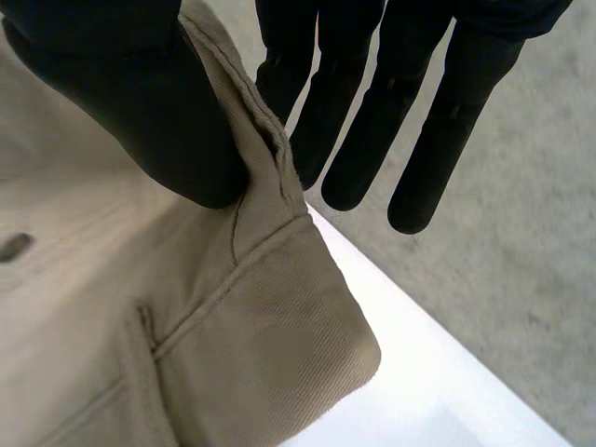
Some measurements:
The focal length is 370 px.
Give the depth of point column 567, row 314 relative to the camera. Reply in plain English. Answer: The depth is 49.5 centimeters.
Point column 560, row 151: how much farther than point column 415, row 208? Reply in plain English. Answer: Roughly 35.8 centimeters farther from the camera.
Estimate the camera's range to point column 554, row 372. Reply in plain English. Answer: I'd estimate 51.3 centimeters.
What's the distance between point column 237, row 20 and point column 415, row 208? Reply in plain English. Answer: It comes to 76.4 centimeters.
